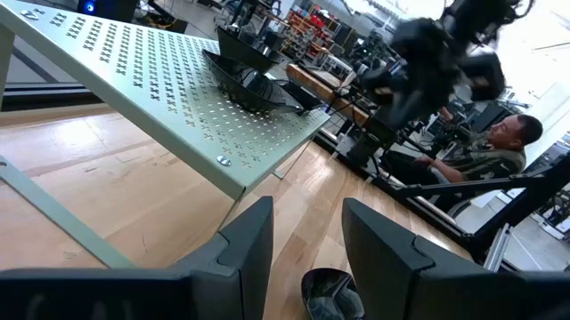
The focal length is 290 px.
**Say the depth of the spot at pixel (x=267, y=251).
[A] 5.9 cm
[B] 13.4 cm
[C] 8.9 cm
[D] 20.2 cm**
[C] 8.9 cm

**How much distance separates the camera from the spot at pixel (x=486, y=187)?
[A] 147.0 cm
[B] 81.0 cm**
[B] 81.0 cm

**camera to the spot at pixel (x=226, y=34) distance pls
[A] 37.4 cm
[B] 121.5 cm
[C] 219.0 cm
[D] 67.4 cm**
[A] 37.4 cm

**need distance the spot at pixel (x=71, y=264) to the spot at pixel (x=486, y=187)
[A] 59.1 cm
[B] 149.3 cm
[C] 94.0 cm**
[C] 94.0 cm

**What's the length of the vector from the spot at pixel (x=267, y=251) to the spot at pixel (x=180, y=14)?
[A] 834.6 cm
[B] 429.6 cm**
[B] 429.6 cm

